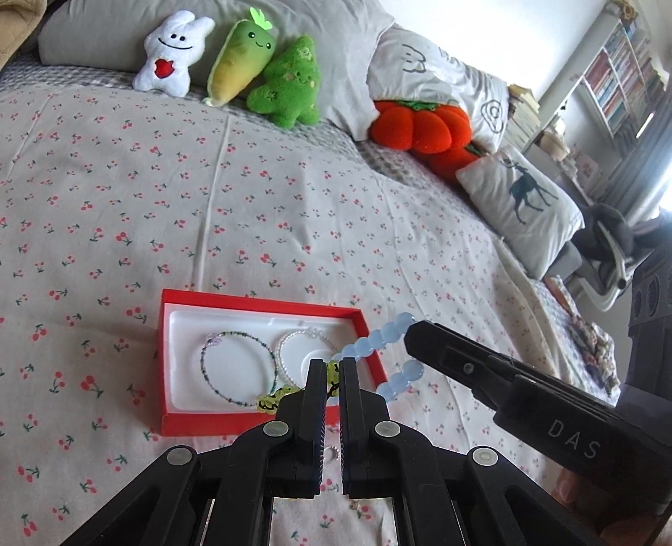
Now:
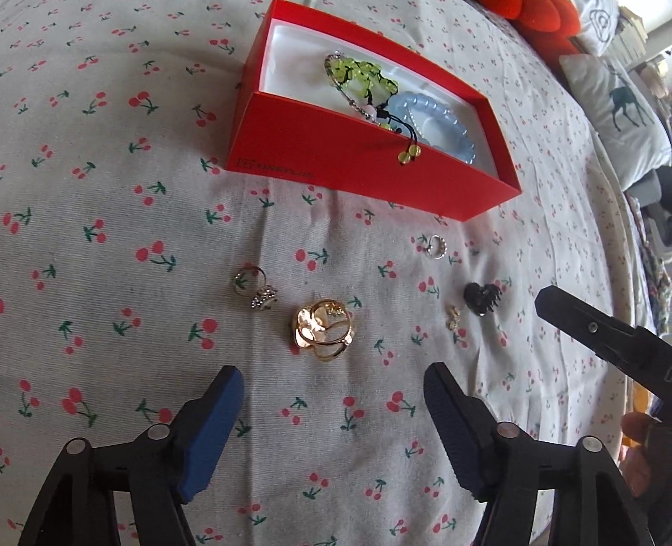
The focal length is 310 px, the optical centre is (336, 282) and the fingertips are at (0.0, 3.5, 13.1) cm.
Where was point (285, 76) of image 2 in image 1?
[184, 374]
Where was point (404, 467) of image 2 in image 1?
out of view
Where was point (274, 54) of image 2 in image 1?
[173, 348]
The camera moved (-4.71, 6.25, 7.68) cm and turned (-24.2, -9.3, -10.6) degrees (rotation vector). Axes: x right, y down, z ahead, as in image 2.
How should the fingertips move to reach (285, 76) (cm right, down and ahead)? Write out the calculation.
Same point in image 1: (184, 374)
Lens distortion: too large to triangulate
Depth ≈ 13.1 cm
Right of the camera ≈ -2.6 cm
Down from the camera ≈ -10.5 cm
Offset = (right, down, depth) - fingertips = (-2.6, -10.5, 13.1) - (0.0, 3.5, 13.1) = (-2.6, -14.0, 0.0) cm
Between the fingers? no
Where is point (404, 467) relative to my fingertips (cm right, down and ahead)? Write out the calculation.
Same point in image 1: out of view, so can't triangulate
Depth ≈ 14.4 cm
Right of the camera ≈ 3.7 cm
Down from the camera ≈ 10.1 cm
Offset = (right, down, depth) - fingertips = (3.7, 10.1, 14.4) - (0.0, 3.5, 13.1) = (3.7, 6.6, 1.3) cm
Between the fingers? no
